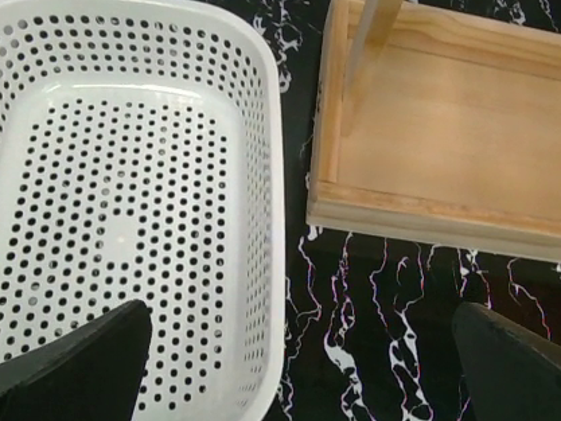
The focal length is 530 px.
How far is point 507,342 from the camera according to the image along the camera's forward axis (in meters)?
0.109

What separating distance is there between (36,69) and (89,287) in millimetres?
196

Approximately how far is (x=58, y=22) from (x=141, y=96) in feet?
0.285

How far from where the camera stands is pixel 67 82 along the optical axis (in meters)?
0.482

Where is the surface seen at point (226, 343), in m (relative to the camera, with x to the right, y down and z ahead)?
(-0.041, 0.103, 0.401)

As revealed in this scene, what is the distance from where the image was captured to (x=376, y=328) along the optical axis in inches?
16.79

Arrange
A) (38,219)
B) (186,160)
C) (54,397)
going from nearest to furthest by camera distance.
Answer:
(54,397) < (38,219) < (186,160)

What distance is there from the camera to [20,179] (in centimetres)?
44.2

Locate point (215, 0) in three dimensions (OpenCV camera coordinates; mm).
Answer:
(-66, -217, 565)

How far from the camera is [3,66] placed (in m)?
0.437

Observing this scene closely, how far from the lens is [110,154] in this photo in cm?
46.7

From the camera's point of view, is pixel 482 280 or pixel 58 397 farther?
pixel 482 280

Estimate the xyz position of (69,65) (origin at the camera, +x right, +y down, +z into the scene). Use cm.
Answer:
(-18.2, -12.5, 47.3)

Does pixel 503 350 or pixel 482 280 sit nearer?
pixel 503 350

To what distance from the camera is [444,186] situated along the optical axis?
1.610ft

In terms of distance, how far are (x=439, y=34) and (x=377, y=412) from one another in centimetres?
37.6

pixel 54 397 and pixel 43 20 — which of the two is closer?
pixel 54 397

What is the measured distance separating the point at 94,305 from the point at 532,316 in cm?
36.9

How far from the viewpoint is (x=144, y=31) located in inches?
17.96

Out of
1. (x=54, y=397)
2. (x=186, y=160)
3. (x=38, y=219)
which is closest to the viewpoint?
(x=54, y=397)

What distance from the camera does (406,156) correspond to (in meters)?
0.500

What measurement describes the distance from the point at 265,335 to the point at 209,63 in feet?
0.834

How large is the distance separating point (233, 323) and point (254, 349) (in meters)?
0.052
